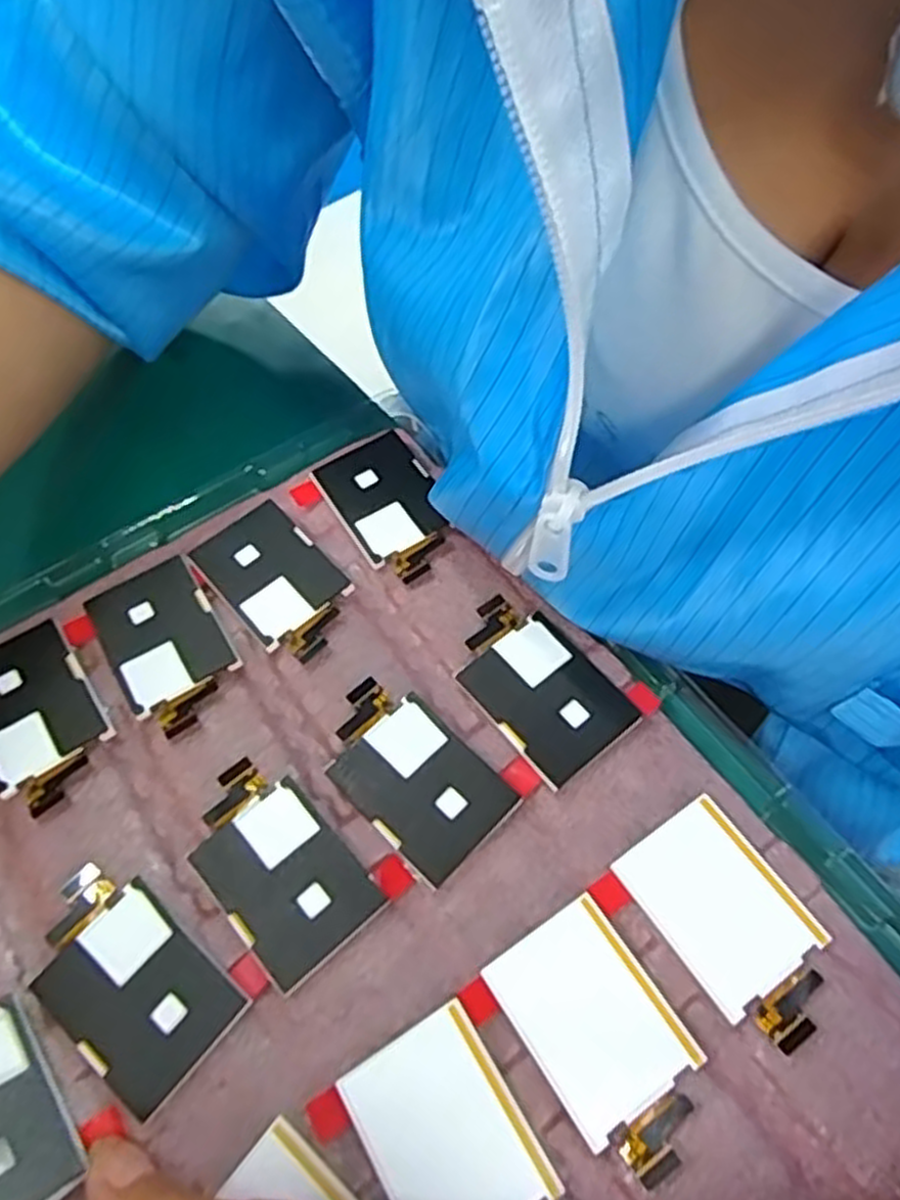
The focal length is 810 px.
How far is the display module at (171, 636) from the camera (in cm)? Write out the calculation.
Endpoints: (135, 576), (193, 692)
Physical span: about 4.1 cm
Span in the image = sqrt((193 - 135)^2 + (692 - 576)^2) = 130 px
Depth = focal length * physical span / span in the image = 810 * 4.1 / 130 = 25.5 cm
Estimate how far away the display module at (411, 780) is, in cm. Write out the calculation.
Endpoints: (363, 733), (477, 846)
Physical span: about 4.7 cm
Span in the image = sqrt((477 - 363)^2 + (846 - 733)^2) = 161 px
Depth = focal length * physical span / span in the image = 810 * 4.7 / 161 = 23.6 cm
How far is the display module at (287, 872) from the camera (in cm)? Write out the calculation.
Endpoints: (237, 815), (336, 951)
Physical span: about 4.6 cm
Span in the image = sqrt((336 - 237)^2 + (951 - 815)^2) = 168 px
Depth = focal length * physical span / span in the image = 810 * 4.6 / 168 = 22.2 cm
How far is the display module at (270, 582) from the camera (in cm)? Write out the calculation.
Endpoints: (226, 527), (308, 620)
Physical span: about 4.1 cm
Span in the image = sqrt((308 - 226)^2 + (620 - 527)^2) = 124 px
Depth = focal length * physical span / span in the image = 810 * 4.1 / 124 = 26.8 cm
